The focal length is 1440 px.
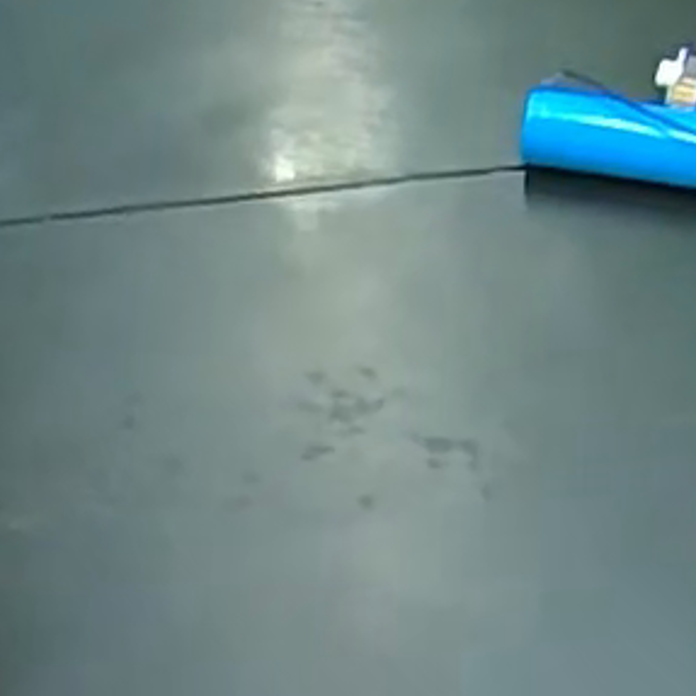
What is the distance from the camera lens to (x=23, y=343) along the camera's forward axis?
26.1 centimetres

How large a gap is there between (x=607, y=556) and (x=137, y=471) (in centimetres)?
8.0

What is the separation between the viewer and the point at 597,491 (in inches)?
9.14

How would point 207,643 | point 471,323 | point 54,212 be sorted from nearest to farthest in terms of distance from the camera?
point 207,643 → point 471,323 → point 54,212

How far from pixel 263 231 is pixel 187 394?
4.0 centimetres

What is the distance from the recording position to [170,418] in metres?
0.25

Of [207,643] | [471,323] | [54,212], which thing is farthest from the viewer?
[54,212]

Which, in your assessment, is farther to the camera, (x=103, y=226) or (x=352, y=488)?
(x=103, y=226)

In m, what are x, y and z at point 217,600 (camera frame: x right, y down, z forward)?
(-0.021, 0.041, 0.231)

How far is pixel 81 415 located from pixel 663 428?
99mm

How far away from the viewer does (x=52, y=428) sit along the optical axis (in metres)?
0.25

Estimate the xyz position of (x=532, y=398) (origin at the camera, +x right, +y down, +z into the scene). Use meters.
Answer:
(0.031, 0.009, 0.244)

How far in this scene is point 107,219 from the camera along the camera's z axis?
11.00 inches

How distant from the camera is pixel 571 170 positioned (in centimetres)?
27.2

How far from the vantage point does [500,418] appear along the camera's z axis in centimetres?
24.2

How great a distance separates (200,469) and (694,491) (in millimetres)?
82

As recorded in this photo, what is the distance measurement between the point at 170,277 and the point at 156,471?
0.04 m

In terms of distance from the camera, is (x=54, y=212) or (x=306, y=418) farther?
(x=54, y=212)

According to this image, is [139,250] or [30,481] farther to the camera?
[139,250]

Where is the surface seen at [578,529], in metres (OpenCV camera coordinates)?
(0.037, 0.029, 0.229)

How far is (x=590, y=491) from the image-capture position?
0.23 m

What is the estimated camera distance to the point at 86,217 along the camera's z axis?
11.02 inches

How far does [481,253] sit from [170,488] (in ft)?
0.24
